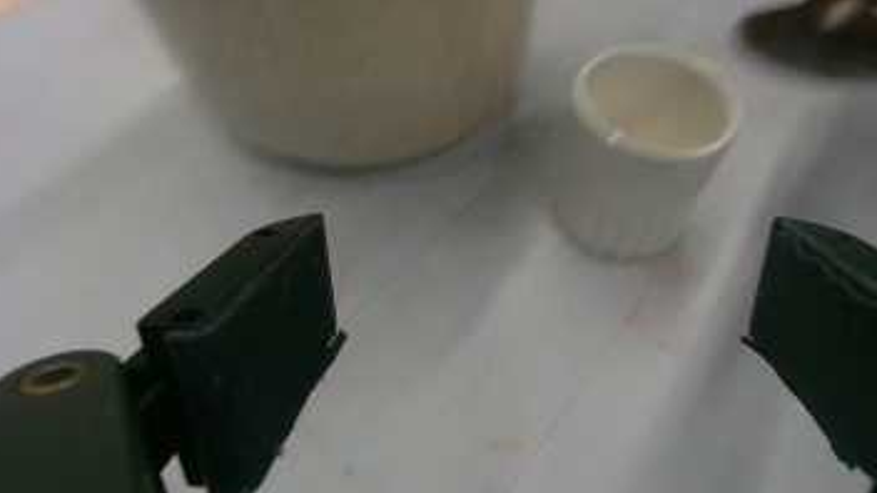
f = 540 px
Can the hand, opened 0.1 m, get around the cup seen at (656,105)?

Yes.

Looking at this picture, how long is the cup seen at (656,105)? A rough figure will do.

About 0.09 m.

Estimate how far from the lens the cup seen at (656,105) is. A rough figure will do.

About 0.23 m.

